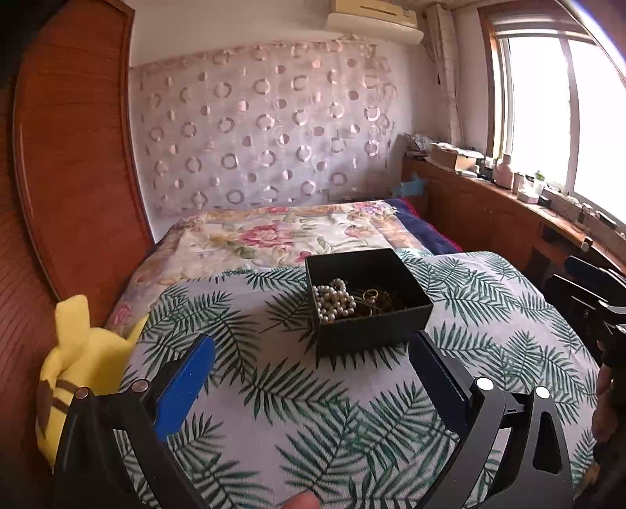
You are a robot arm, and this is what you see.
**closer to camera: the black box @ column 368, row 302 or the flowered bedspread @ column 274, row 235?**
The black box

**How far does the spot at pixel column 111, row 226 lie from the point of view of this shot (inches)?**
30.0 inches

**I need to know which is nearer the camera, the spot at pixel column 417, row 353 or the spot at pixel column 116, row 269.**
The spot at pixel column 417, row 353

**Depth to the spot at pixel column 241, row 119, please. Answer in inches.**
65.1 inches

**What distance is the spot at pixel column 173, row 247 from the camera at (inches)?**
39.7 inches

**Please report the distance between the lens and the spot at pixel column 499, row 370. Answer in inches.**
8.1 inches

